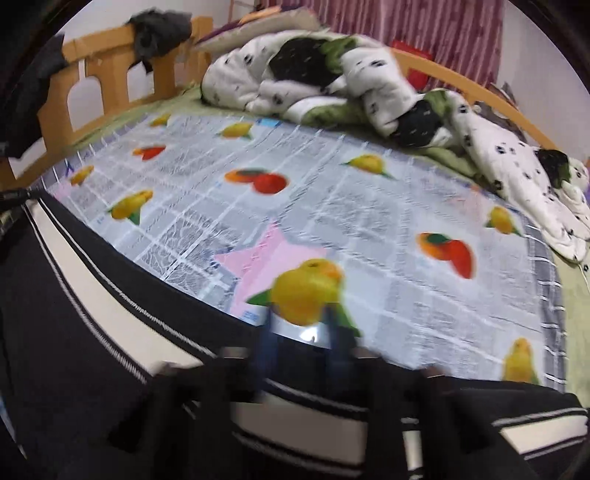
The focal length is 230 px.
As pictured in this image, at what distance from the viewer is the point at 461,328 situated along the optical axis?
160 millimetres

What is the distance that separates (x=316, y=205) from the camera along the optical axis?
24.4 cm

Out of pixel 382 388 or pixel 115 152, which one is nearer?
pixel 382 388

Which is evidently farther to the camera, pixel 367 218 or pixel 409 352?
pixel 367 218

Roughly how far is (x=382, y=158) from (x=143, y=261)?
364 mm

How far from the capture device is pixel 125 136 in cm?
38.5

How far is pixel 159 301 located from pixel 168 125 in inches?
17.81

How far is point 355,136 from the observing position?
0.387 meters

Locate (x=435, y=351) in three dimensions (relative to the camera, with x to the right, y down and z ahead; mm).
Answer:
(110, 80, 147)

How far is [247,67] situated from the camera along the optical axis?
41.3cm

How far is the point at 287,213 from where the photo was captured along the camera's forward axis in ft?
0.759

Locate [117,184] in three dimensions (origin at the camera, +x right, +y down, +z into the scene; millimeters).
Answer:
(-281, -105, 256)

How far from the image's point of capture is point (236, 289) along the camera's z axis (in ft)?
0.568

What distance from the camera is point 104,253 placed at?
6.86 inches

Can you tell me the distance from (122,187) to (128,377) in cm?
27.2

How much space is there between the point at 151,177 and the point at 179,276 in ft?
0.635

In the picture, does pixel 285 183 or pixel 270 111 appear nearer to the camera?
pixel 285 183
